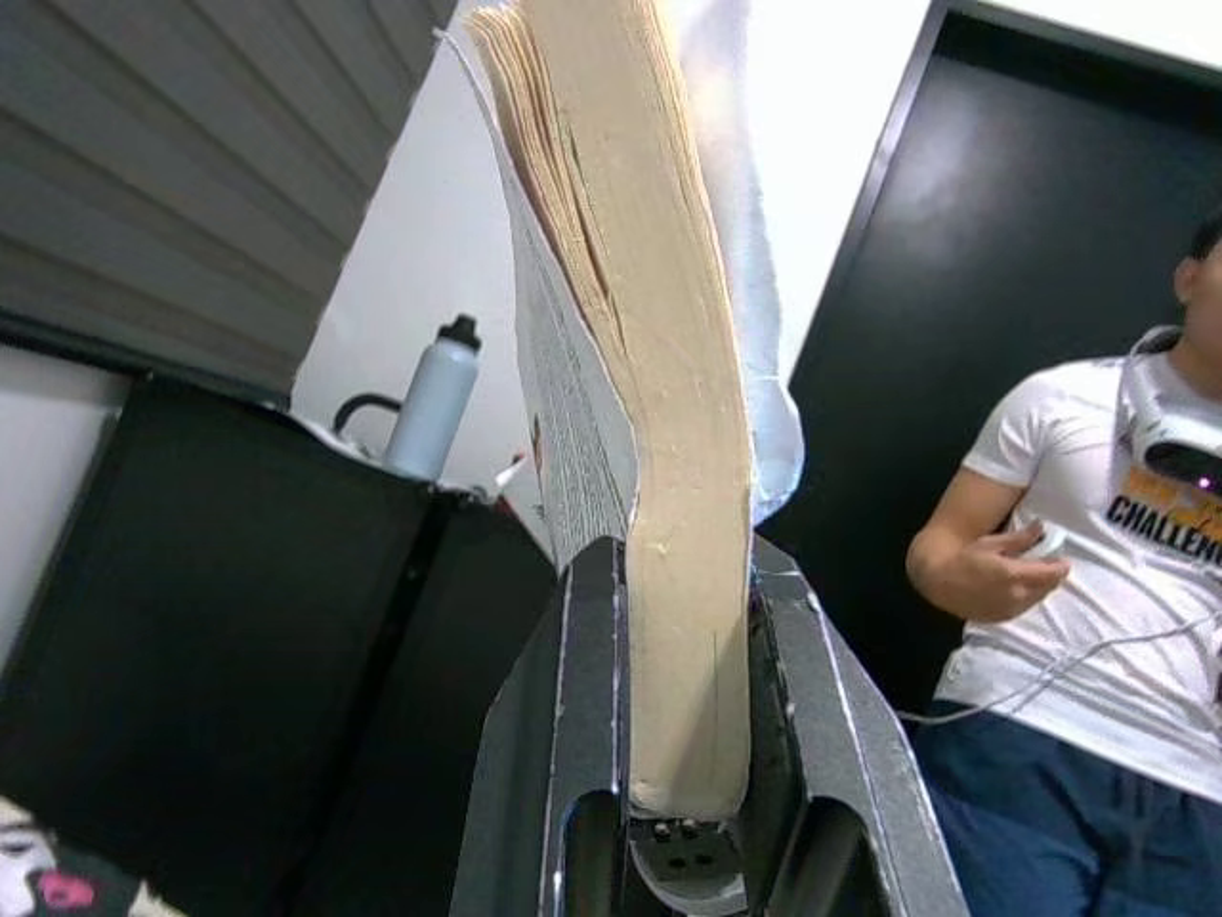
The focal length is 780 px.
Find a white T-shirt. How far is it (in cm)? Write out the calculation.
Position in the image: (1138, 705)
Opposite edges: (1078, 363), (1078, 746)
Size in the image = 746 − 363 = 383 px
Actual size ≈ 48.6 cm
Distance = focal length × actual size / size in the image = 780 × 48.6 / 383 = 99.0 cm
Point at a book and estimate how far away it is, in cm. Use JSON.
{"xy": [625, 344], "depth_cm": 9.2}
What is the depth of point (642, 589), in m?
0.085
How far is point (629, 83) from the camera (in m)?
0.091
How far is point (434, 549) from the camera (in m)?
0.913
